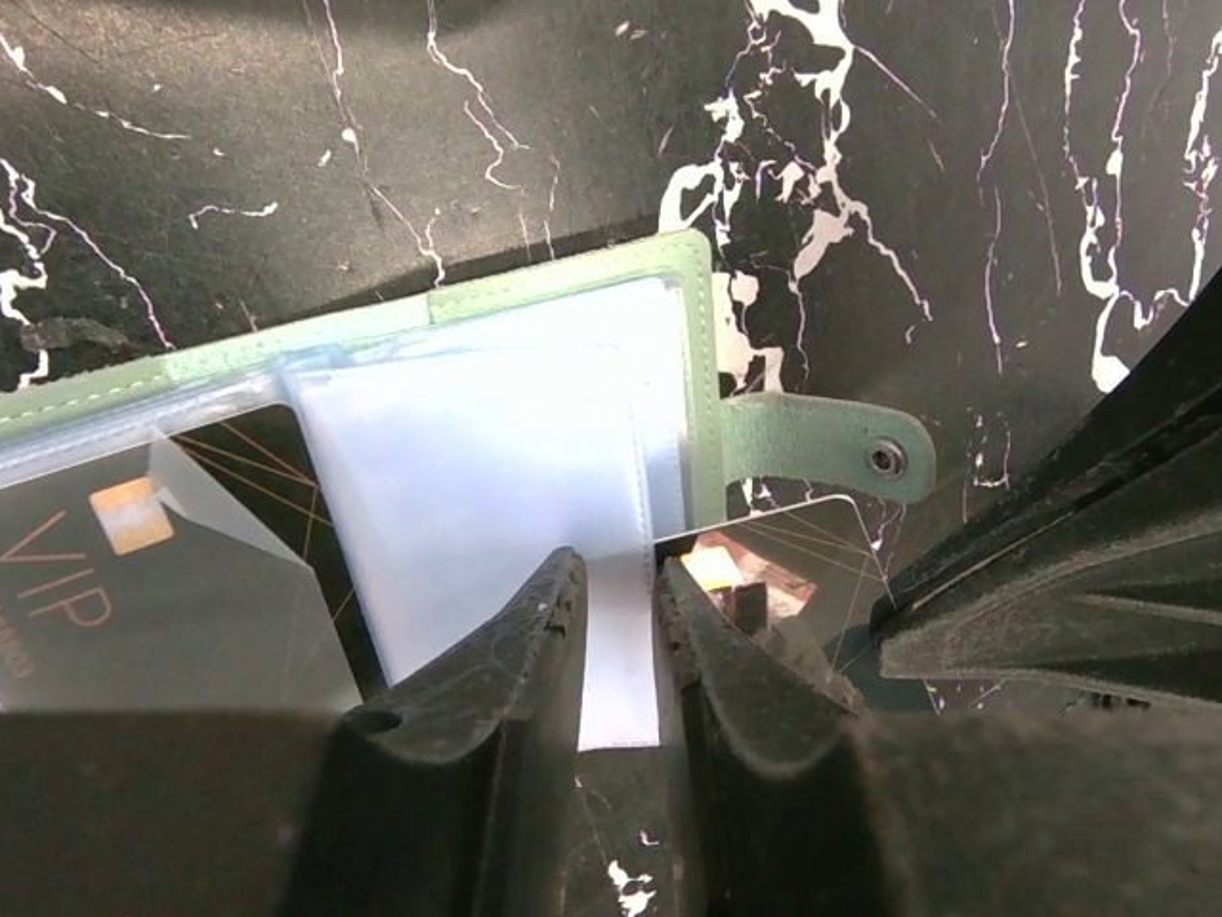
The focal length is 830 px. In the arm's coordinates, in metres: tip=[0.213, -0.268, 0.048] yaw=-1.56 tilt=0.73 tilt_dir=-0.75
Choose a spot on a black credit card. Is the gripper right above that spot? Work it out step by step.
Black credit card: at (140, 577)
Where the gripper would land: (562, 522)
Error right in the picture ≈ -0.074 m
Error up in the picture ≈ 0.003 m
Picture right, in the arm's axes = (cos(yaw), sin(yaw)) = (cos(-1.56), sin(-1.56)) = (0.011, -1.000)
Picture up, in the arm's axes = (-sin(yaw), cos(yaw)) = (1.000, 0.011)
Move = error right * picture right + error up * picture up = -0.074 * (0.011, -1.000) + 0.003 * (1.000, 0.011) = (0.002, 0.074) m
New position = tip + move = (0.213, -0.268) + (0.002, 0.074) = (0.215, -0.194) m
Length of the move = sqrt(0.002^2 + 0.074^2) = 0.074 m
Lined up (within 0.02 m)? 0.074 >= 0.02, so no
